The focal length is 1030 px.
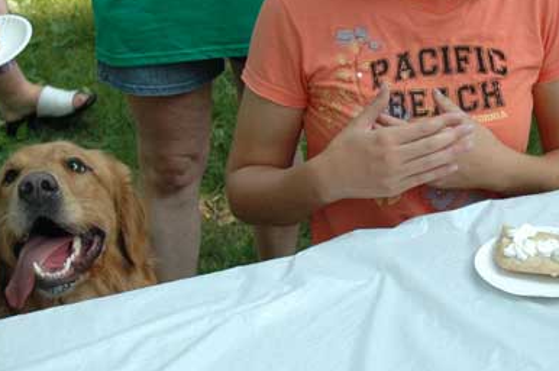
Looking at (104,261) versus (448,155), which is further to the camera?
(104,261)

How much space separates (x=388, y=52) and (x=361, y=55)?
6 centimetres

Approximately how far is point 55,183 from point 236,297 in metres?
0.87

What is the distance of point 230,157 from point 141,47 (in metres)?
0.46

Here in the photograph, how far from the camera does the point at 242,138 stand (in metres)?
2.19

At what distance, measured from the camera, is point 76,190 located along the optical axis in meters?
2.47

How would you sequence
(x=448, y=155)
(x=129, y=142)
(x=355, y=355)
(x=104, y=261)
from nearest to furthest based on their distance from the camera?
(x=355, y=355)
(x=448, y=155)
(x=104, y=261)
(x=129, y=142)

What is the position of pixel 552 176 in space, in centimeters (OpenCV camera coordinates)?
(56, -2, 210)

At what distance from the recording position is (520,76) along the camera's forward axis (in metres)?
2.09

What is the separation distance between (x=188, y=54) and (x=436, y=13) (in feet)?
2.39

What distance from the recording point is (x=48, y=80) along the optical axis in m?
4.84

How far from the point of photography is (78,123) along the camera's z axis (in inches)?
174

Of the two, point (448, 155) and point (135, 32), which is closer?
point (448, 155)

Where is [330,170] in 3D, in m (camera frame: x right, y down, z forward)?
(0.10, -0.03, 1.94)

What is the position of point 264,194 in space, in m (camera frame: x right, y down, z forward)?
(-0.03, 0.02, 2.14)

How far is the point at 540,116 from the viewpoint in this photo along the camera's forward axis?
2.22 meters

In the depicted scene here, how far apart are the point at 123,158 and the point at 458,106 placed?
2307 mm

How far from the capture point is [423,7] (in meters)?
2.07

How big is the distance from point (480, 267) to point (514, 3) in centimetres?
67

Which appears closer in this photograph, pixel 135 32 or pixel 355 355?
pixel 355 355

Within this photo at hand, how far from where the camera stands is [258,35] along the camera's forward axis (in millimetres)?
2118

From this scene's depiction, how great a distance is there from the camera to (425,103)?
6.69 feet

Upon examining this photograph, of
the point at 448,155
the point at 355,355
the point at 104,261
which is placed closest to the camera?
the point at 355,355
